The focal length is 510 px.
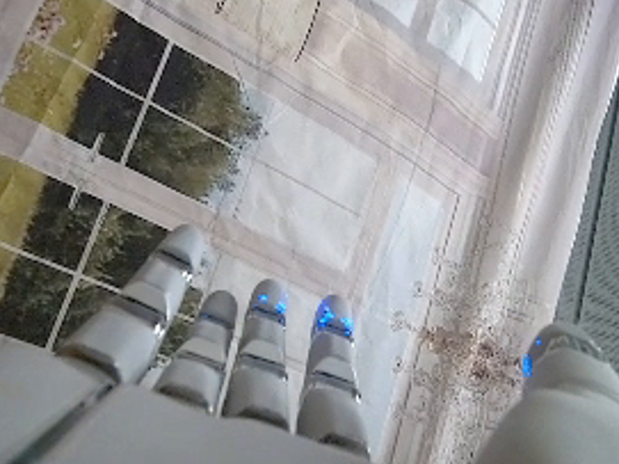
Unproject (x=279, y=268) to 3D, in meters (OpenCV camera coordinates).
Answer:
(-0.035, 0.043, 0.614)

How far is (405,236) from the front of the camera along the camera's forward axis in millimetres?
698

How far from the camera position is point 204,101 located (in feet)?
2.01

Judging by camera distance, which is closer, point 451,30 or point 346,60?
point 346,60

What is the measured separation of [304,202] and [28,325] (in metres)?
0.33

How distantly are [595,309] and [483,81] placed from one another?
3.469 feet

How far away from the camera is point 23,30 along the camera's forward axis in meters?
0.55

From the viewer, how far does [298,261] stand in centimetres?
62.4

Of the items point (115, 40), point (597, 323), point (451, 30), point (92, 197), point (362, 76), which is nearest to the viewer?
point (92, 197)

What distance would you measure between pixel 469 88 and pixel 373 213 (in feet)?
0.83

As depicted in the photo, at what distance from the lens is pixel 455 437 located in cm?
68.6

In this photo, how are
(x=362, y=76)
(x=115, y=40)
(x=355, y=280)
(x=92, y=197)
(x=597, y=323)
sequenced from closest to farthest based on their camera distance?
1. (x=92, y=197)
2. (x=115, y=40)
3. (x=355, y=280)
4. (x=362, y=76)
5. (x=597, y=323)

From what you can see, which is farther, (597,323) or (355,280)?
(597,323)

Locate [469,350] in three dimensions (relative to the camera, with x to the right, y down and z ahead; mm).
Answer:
(229, 158, 706)

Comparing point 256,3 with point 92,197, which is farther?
point 256,3

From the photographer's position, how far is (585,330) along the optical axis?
1529mm

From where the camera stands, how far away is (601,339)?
1.47m

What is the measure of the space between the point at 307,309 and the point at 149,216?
209mm

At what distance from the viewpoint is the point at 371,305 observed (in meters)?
0.66

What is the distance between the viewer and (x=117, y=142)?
564 mm

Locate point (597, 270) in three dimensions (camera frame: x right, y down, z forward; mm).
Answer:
(911, 118, 1588)

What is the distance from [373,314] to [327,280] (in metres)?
0.08

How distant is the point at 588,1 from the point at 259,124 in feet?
2.09
